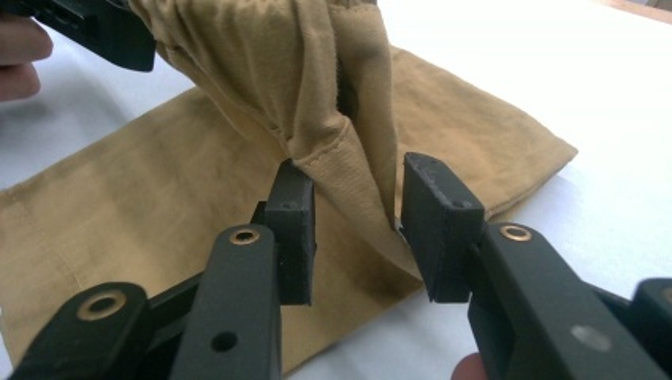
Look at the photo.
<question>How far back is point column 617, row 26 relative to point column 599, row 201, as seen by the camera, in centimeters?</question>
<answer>12.8 cm</answer>
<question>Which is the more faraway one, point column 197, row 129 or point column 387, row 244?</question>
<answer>point column 197, row 129</answer>
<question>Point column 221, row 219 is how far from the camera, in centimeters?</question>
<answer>15.3 cm</answer>
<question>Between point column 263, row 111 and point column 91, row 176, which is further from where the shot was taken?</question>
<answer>point column 91, row 176</answer>
